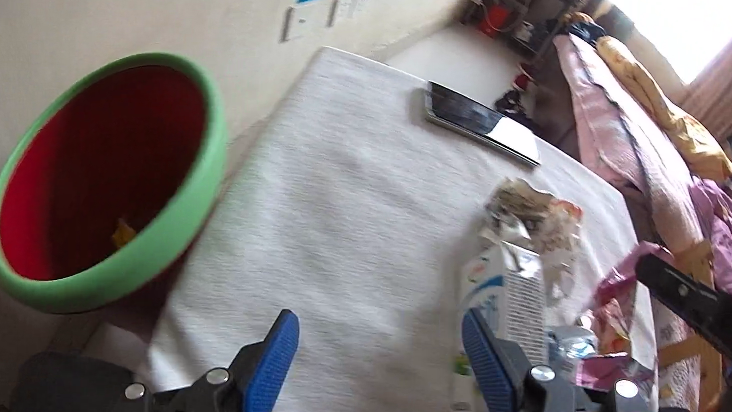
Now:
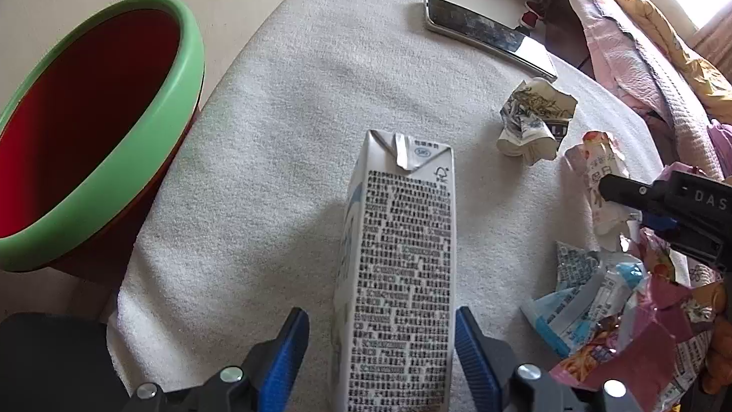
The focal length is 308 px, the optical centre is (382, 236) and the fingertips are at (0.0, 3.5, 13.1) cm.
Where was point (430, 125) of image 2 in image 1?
[422, 221]
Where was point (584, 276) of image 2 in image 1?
[545, 359]
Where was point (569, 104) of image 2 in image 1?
[546, 200]
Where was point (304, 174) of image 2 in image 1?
[315, 264]
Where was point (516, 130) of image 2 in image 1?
[496, 227]
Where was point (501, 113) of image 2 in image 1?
[485, 207]
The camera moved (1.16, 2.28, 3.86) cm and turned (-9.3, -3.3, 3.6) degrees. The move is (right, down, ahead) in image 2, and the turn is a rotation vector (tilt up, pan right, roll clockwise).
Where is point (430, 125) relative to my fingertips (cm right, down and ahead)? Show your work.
Match in image 1: (422, 221)
Lens distortion: too large to triangulate
Estimated depth ≈ 20.0 cm
Right of the camera ≈ 3.3 cm
Down from the camera ≈ -7.6 cm
Offset = (right, down, depth) - fingertips = (3.3, -7.6, 20.0) - (0.0, 3.5, 13.1) = (3.3, -11.1, 6.9) cm
Between the fingers? no
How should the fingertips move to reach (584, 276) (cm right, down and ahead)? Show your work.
Match in image 1: (545, 359)
Lens distortion: too large to triangulate
Estimated depth ≈ 15.5 cm
Right of the camera ≈ 12.1 cm
Down from the camera ≈ 2.4 cm
Offset = (right, down, depth) - fingertips = (12.1, 2.4, 15.5) - (0.0, 3.5, 13.1) = (12.1, -1.1, 2.4) cm
Between the fingers? no
